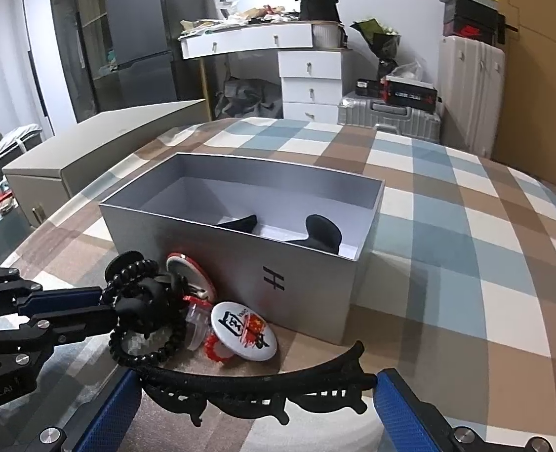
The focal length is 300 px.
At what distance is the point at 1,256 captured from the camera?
0.589 m

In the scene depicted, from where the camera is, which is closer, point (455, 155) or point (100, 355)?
point (100, 355)

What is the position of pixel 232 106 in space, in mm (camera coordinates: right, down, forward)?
(-284, -795, 1891)

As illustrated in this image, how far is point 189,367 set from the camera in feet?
0.514

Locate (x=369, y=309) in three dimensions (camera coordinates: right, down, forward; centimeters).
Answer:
(6.1, 5.3, 19.1)

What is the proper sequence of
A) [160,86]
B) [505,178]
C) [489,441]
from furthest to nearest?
[160,86]
[505,178]
[489,441]

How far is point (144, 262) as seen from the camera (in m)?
0.176

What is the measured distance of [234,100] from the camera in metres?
1.876

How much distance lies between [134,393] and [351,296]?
112mm

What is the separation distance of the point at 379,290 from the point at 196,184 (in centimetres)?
18.5

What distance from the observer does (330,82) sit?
4.901 ft

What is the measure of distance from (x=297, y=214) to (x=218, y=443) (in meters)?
0.180

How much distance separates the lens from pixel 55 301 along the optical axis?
0.141m

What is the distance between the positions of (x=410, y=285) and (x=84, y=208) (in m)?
0.378

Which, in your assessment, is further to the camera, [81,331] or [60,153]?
[60,153]

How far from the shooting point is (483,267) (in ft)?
0.728

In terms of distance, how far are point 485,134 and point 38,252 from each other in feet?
5.610

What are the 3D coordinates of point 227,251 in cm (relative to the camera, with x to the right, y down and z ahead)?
(-2.8, 1.4, 16.7)

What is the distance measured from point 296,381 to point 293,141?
16.72 inches

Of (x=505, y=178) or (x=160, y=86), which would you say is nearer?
(x=505, y=178)

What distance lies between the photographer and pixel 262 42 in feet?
4.788

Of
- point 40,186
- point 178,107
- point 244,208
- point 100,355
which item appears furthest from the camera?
point 178,107

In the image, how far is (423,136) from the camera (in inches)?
48.08
